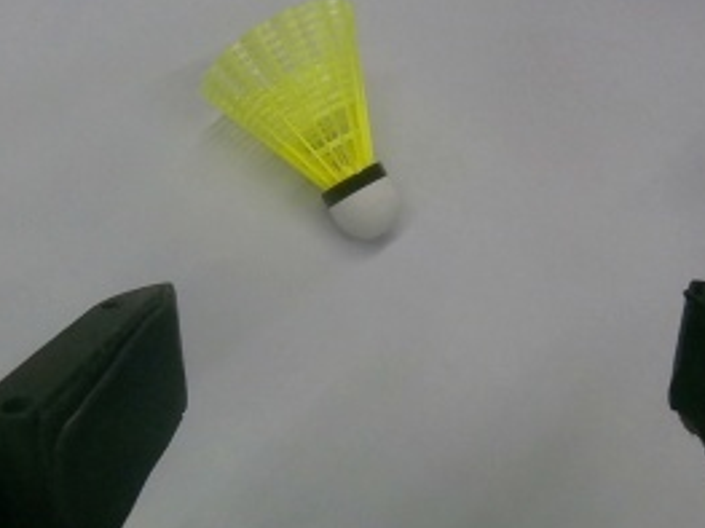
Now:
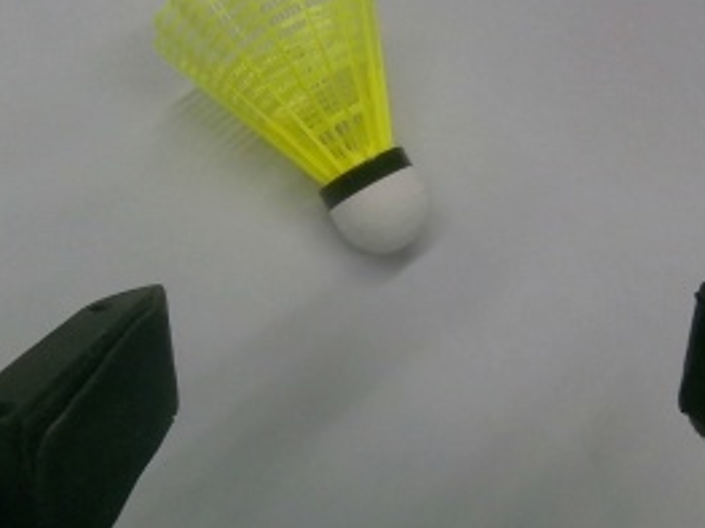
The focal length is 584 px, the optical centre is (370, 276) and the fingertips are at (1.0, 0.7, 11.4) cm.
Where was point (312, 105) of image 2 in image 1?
[316, 133]
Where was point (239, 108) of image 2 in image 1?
[262, 134]
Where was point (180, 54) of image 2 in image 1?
[221, 98]
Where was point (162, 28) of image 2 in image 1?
[209, 80]
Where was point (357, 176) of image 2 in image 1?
[349, 184]
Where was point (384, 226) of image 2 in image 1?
[369, 219]
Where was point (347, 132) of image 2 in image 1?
[341, 152]
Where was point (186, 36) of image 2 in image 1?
[227, 85]
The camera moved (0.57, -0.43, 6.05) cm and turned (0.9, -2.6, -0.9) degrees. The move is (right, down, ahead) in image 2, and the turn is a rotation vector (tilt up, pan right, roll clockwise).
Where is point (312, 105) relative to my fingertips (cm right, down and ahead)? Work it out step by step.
Match in image 1: (316, 133)
Lens distortion: small
Corrected for the turn = (316, 133) rotated by (-0.9, 2.6, 0.9) degrees = (345, 142)
Disparity in y = 142 - 105 = 37 px
Pixels from centre = 142 - 276 = -134 px
Depth = (focal length × move down - pixels from centre × move ahead) / disparity = (584 × (-0.43) - (-134) × 6.05) / 37 = (-251.12 - (-810.7)) / 37 = 559.58 / 37 = 15.1 cm
Right of the camera = (x - centre x) × depth / focal length = (312 - 370) × 15.1 / 584 = -1.5 cm
Down from the camera = (y - centre y) × depth / focal length = (105 - 276) × 15.1 / 584 = -4.4 cm
Offset = (right, down, depth) - fingertips = (-1.5, -4.4, 15.1) - (1.0, 0.7, 11.4) = (-2.5, -5.1, 3.7) cm
Between the fingers? no
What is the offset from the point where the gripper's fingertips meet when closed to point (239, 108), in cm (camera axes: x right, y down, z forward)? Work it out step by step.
Match in image 1: (262, 134)
Lens distortion: small
Corrected for the turn = (262, 134) rotated by (-0.9, 2.6, 0.9) degrees = (292, 143)
Disparity in x = 292 - 239 = 53 px
Pixels from centre = 292 - 370 = -78 px
Depth = (focal length × move right - pixels from centre × move ahead) / disparity = (584 × 0.57 - (-78) × 6.05) / 53 = (332.88 - (-471.9)) / 53 = 804.78 / 53 = 15.2 cm
Right of the camera = (x - centre x) × depth / focal length = (239 - 370) × 15.2 / 584 = -3.4 cm
Down from the camera = (y - centre y) × depth / focal length = (108 - 276) × 15.2 / 584 = -4.4 cm
Offset = (right, down, depth) - fingertips = (-3.4, -4.4, 15.2) - (1.0, 0.7, 11.4) = (-4.4, -5.1, 3.8) cm
Between the fingers? no
